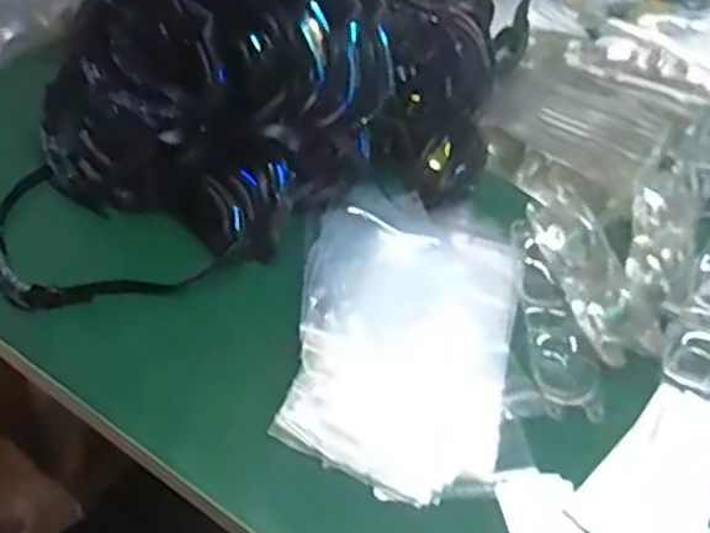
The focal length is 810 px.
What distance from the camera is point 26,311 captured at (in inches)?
21.39

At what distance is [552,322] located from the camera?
60.7 centimetres

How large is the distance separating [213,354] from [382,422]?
0.393ft

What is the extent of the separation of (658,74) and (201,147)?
0.43 metres

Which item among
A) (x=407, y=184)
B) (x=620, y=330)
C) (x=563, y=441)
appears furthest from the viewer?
(x=407, y=184)

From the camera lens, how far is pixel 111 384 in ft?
1.73

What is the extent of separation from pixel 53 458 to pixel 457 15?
0.62 metres

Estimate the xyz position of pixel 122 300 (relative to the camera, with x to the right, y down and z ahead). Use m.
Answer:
(-0.165, 0.024, 0.552)

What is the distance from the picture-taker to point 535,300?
603 mm

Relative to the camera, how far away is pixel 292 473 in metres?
0.49

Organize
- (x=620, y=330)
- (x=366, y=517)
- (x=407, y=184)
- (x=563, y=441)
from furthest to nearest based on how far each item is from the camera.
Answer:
(x=407, y=184)
(x=620, y=330)
(x=563, y=441)
(x=366, y=517)

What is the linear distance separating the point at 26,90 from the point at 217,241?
297mm

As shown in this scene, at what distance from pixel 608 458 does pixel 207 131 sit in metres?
0.35

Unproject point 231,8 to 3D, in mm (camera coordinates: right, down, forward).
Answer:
(-93, -192, 589)

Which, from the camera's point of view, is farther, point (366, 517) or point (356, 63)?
point (356, 63)

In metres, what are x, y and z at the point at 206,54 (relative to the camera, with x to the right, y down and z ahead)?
(-0.111, -0.157, 0.585)

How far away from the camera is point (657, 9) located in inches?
35.31

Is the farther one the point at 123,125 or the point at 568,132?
the point at 568,132

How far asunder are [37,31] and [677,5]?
2.186 ft

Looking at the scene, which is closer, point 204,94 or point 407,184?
point 204,94

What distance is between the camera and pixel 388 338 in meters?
0.56

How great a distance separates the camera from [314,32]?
0.55 metres

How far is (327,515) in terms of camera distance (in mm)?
481
